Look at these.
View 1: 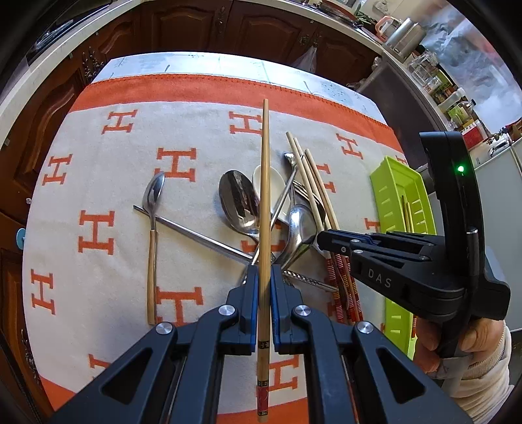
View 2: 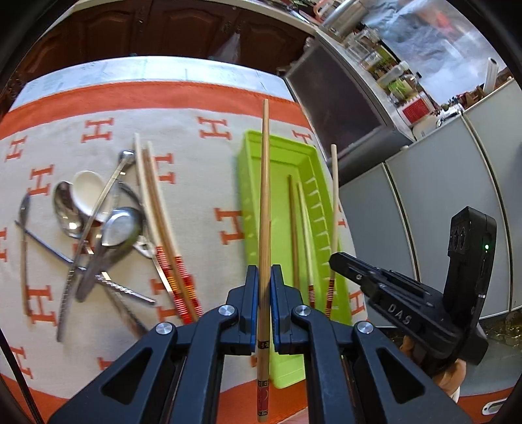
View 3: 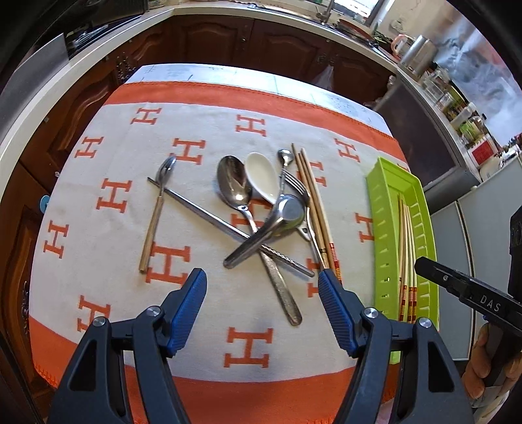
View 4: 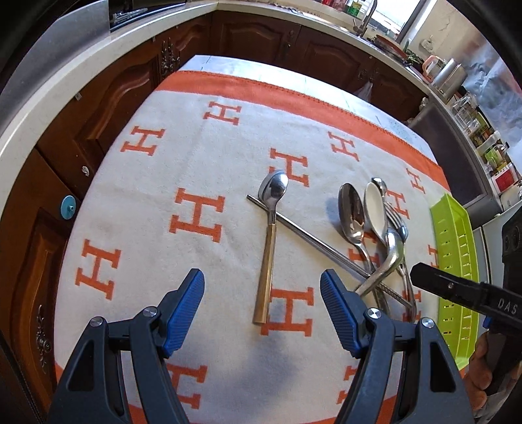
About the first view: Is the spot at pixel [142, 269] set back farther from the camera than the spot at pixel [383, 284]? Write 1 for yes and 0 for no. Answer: 1
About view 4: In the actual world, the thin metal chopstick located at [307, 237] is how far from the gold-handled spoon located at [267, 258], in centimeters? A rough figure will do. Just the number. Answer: 4
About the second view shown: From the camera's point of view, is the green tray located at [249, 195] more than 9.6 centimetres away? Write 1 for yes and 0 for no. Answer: 1
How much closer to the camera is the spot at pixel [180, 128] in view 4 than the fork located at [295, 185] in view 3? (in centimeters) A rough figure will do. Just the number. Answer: 5
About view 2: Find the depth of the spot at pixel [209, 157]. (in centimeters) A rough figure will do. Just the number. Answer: 25
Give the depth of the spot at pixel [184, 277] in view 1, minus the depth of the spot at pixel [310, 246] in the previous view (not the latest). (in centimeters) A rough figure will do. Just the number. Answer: -6
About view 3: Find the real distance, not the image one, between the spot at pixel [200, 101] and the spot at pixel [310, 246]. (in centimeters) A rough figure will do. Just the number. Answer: 29
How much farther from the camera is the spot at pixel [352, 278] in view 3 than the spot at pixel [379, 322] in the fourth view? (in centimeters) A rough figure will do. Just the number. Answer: 16
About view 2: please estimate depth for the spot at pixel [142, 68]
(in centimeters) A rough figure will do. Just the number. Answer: 25
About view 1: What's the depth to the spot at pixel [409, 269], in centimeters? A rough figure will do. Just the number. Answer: 9
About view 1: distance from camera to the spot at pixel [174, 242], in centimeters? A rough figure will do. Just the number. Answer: 18
